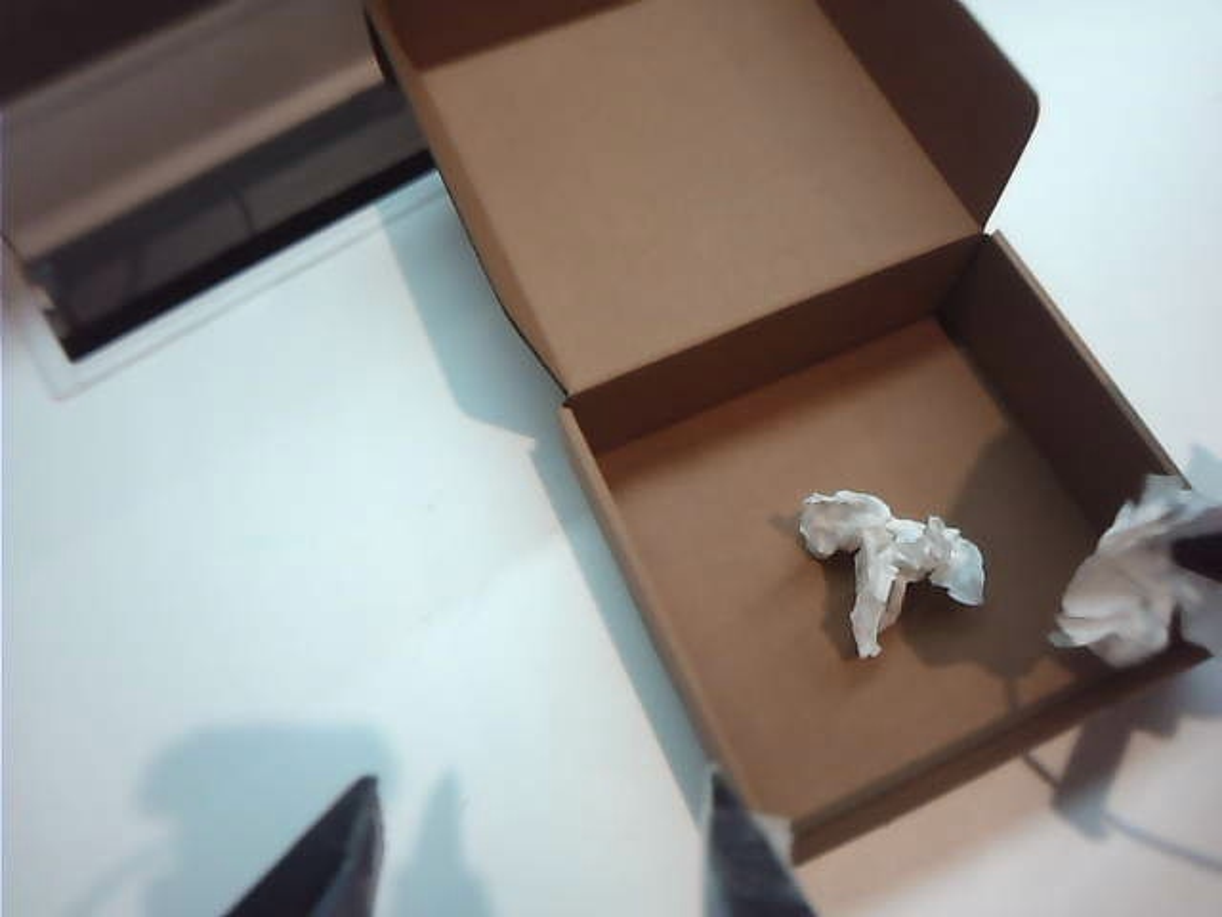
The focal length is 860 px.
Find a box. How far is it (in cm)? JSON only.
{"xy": [722, 201], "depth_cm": 37.7}
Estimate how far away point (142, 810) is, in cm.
34.3
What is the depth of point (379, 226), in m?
0.442
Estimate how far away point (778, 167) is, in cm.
38.4
